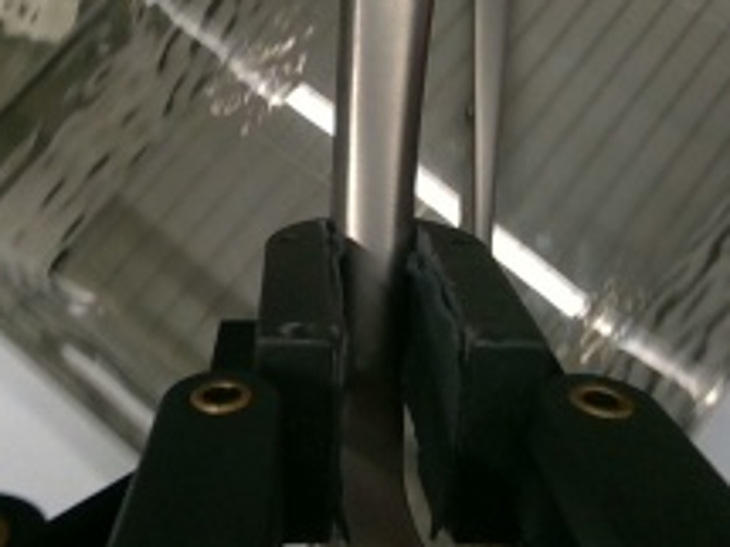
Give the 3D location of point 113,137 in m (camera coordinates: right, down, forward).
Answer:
(-0.072, -0.039, 0.202)

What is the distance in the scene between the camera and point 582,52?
241 mm

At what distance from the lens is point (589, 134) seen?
236 mm

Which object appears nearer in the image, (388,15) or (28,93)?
(388,15)

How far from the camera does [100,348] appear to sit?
211 millimetres

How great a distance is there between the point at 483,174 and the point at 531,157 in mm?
17

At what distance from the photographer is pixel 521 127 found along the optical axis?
23.6 centimetres

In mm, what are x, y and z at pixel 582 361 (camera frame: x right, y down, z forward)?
(63, 25, 225)

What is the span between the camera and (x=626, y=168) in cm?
23.5

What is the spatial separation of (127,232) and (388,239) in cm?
15.1

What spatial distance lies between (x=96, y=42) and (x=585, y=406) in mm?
140

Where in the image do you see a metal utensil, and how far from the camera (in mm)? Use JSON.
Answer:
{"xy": [388, 73], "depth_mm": 88}

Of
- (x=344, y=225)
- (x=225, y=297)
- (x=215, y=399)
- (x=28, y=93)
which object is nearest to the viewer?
(x=215, y=399)

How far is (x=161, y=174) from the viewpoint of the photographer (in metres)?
0.23

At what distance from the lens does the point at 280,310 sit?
0.258 feet

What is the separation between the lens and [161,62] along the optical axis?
197 mm

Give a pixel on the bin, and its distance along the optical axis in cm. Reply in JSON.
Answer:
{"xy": [595, 124], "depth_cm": 23.7}

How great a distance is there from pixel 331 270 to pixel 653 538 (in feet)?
0.15

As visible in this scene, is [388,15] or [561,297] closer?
[388,15]
